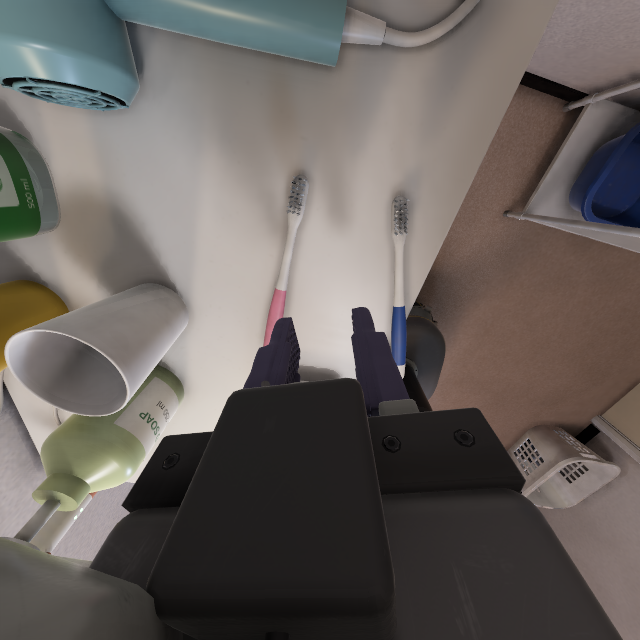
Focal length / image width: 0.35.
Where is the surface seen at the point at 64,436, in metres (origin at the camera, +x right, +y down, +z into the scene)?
(-0.206, 0.094, 0.197)

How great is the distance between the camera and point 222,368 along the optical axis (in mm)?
282

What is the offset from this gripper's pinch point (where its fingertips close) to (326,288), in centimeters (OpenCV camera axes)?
(0.3, -3.7, 7.5)

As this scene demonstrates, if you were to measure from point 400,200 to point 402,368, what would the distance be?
6.55 inches

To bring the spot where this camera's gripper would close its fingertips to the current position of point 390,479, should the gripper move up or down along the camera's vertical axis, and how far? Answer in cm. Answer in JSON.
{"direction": "down", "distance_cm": 2.9}

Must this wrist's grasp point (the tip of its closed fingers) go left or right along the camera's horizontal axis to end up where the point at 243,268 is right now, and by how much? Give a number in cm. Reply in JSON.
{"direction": "left", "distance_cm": 7.4}

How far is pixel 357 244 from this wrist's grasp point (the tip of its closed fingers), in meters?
0.10

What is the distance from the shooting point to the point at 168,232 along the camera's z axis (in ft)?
0.69

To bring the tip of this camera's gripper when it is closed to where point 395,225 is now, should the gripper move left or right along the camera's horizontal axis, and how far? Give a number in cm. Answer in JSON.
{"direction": "right", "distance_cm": 5.7}

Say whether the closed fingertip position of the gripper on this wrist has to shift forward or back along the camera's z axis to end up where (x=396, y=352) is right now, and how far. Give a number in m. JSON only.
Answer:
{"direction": "forward", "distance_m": 0.097}

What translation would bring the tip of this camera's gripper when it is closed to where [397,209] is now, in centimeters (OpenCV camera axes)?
(5.9, -9.6, 3.8)

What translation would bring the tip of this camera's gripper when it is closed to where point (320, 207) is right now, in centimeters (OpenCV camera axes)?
(-0.3, -9.9, 4.2)

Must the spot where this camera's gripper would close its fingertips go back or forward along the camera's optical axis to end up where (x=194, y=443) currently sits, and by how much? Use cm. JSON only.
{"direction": "back", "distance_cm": 8.6}

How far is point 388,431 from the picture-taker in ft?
0.21

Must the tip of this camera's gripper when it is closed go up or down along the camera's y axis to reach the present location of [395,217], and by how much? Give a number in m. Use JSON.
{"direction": "up", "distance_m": 0.090}

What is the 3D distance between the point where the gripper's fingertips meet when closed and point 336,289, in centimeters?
8.5

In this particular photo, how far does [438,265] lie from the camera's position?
1077 millimetres

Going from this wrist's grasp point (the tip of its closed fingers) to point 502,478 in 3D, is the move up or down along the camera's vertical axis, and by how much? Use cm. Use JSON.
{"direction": "down", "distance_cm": 2.7}
